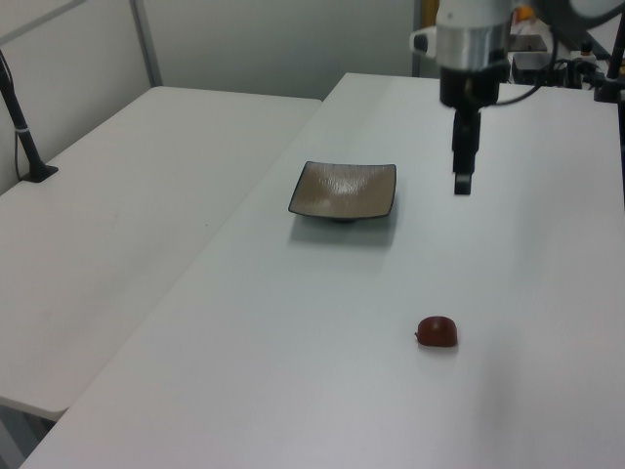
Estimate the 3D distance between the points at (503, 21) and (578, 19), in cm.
10.2
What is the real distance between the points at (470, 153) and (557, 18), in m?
0.187
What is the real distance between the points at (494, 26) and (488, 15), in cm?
1.7
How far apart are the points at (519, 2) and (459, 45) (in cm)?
8.5
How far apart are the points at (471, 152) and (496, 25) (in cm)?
15.1
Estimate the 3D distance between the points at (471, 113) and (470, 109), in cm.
0.5
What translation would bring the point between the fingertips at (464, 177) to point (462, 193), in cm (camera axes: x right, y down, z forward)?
-1.3, 2.6, -4.0
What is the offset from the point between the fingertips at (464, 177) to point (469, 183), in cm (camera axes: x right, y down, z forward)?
-0.7, 1.3, -5.1
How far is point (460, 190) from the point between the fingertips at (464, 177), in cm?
5.7
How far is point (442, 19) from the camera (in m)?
0.710
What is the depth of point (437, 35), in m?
0.732
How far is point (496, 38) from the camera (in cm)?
70.1
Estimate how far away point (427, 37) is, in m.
0.759
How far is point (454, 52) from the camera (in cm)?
71.4
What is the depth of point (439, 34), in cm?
72.3
